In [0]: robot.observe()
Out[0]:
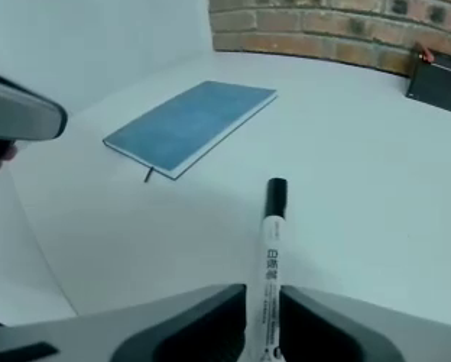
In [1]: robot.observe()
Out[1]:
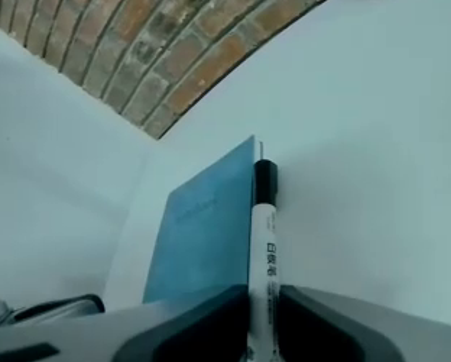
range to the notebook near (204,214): 18 cm.
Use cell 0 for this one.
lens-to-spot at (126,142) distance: 27 cm.
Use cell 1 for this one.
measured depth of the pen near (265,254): 13 cm.
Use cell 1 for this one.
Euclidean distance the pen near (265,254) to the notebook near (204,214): 7 cm.
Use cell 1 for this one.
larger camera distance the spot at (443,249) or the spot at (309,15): The spot at (309,15).
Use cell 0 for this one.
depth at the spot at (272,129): 25 cm.
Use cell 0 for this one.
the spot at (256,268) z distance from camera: 14 cm.
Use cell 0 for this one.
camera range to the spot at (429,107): 25 cm.
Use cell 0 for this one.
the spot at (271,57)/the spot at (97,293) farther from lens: The spot at (271,57).
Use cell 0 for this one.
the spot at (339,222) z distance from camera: 15 cm.
